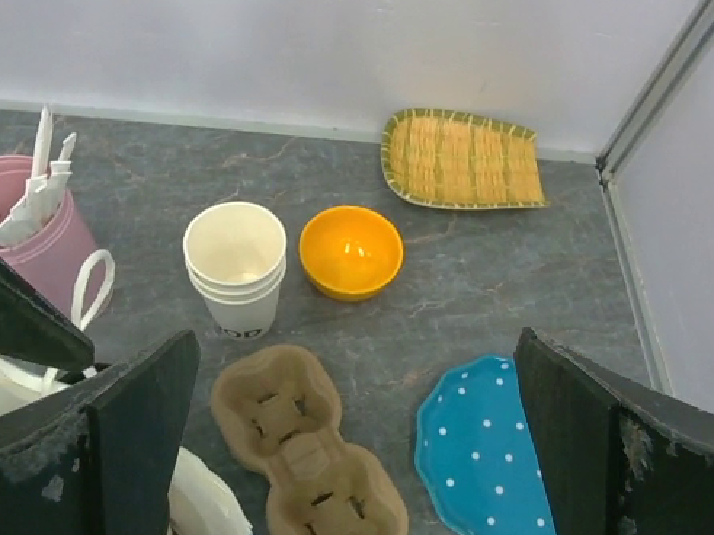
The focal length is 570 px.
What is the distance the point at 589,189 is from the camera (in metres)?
0.768

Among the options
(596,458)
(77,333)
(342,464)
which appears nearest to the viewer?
(596,458)

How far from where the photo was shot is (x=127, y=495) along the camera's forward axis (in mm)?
105

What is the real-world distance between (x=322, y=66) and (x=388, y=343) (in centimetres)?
36.1

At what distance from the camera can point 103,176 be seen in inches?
27.61

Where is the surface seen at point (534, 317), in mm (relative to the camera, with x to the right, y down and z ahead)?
(204, 58, 652)

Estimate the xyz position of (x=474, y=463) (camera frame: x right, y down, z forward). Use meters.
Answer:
(0.114, 0.188, 0.547)

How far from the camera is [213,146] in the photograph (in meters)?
0.745

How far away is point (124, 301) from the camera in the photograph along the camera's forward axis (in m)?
0.615

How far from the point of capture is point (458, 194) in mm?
724

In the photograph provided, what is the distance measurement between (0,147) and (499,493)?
2.324 feet

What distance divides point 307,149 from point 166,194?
0.626 feet

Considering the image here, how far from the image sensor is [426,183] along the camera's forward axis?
0.731 m

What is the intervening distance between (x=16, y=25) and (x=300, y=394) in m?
0.562

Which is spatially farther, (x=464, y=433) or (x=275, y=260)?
(x=464, y=433)

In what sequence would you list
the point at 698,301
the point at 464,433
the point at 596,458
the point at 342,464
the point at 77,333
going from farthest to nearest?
the point at 698,301 > the point at 464,433 > the point at 342,464 > the point at 77,333 > the point at 596,458

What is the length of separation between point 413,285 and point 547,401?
536mm

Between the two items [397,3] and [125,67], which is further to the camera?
[125,67]

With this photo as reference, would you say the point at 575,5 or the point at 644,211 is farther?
the point at 644,211

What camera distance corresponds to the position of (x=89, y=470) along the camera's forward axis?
0.296ft

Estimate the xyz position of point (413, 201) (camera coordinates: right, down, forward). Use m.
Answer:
(0.068, -0.080, 0.685)

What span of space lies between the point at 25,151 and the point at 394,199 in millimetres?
468

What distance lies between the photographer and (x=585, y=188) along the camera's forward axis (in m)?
0.769
